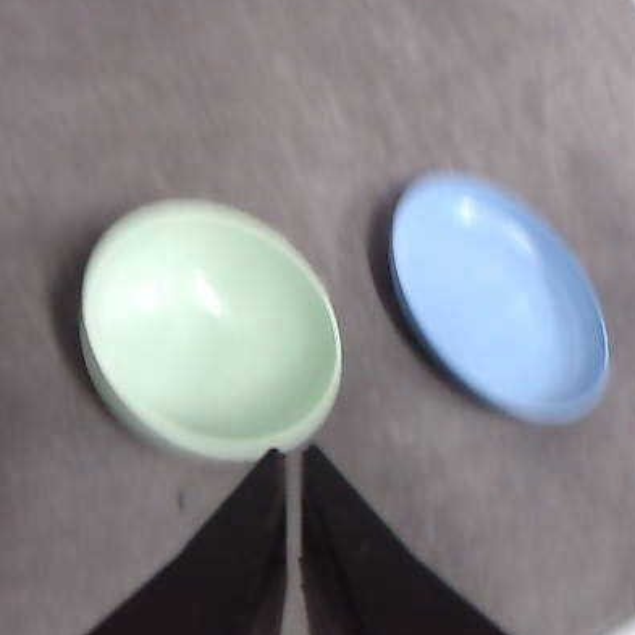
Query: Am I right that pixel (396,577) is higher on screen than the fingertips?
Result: No.
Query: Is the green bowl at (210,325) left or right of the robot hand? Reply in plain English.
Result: Relative to my fingers, the green bowl at (210,325) is on my left.
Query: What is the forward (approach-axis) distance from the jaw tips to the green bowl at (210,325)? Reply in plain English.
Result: Moving straight along its axis, the tool tip reaches the level of the green bowl at (210,325) after 27.0 centimeters.
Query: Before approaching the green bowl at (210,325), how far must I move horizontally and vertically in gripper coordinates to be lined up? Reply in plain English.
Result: The in-plane displacement from the gripper axis to the green bowl at (210,325) amounts to 4.8 centimeters to the left and 8.8 centimeters down.
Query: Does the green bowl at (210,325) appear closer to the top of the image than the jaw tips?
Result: Yes.
